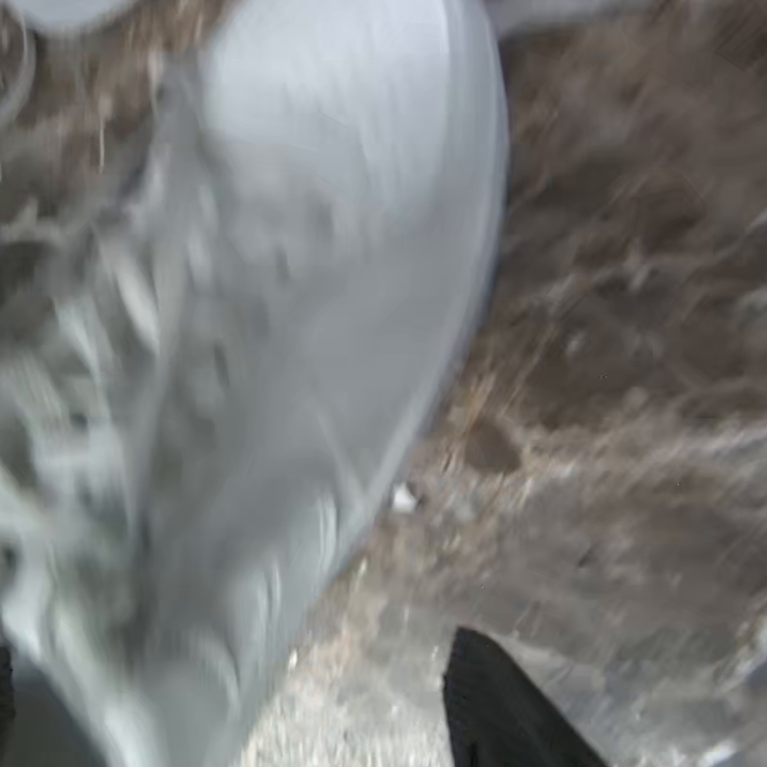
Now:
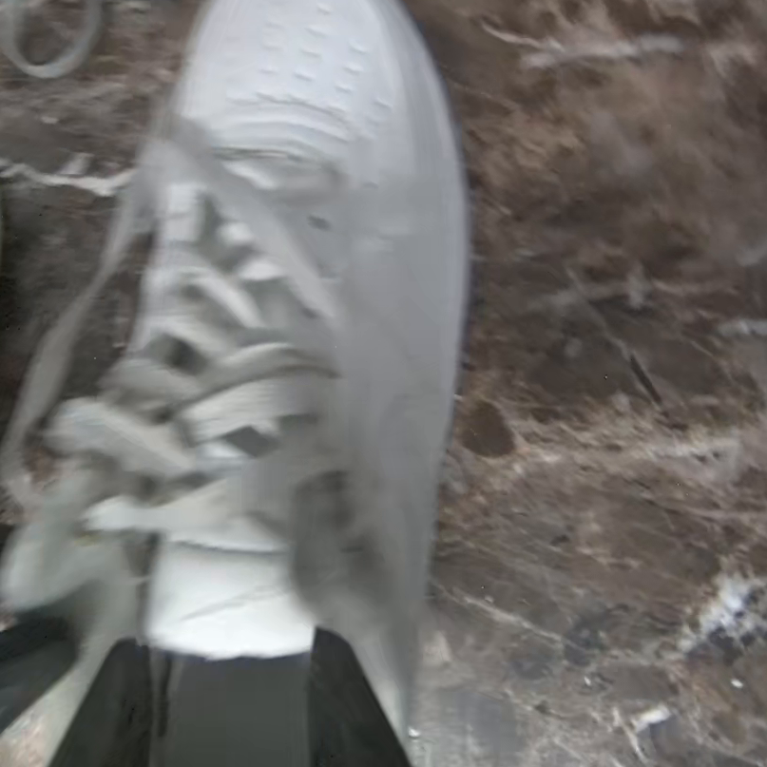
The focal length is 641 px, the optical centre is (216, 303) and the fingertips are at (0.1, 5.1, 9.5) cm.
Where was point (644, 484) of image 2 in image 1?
[675, 487]
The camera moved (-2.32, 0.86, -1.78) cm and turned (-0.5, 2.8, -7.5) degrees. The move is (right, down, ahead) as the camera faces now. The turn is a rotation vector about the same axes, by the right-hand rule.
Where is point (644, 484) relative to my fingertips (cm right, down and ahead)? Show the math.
Same point in image 1: (675, 487)
Lens distortion: small
Without the rotation = (675, 487) rotated by (0.5, -2.8, 7.5) degrees = (602, 530)
Shift in y = 530 - 484 = 46 px
Pixels from centre = 530 - 303 = 227 px
Depth = (focal length * move down - pixels from centre * move ahead) / shift = (641 * 0.86 - 227 * (-1.78)) / 46 = (551.26 - (-404.06)) / 46 = 955.32 / 46 = 20.8 cm
Right of the camera ~ 14.0 cm
Down from the camera ~ 5.5 cm
Offset = (right, down, depth) - fingertips = (14.0, 5.5, 20.8) - (0.1, 5.1, 9.5) = (13.9, 0.4, 11.3) cm
If I closed now, would that point be between the fingertips? no
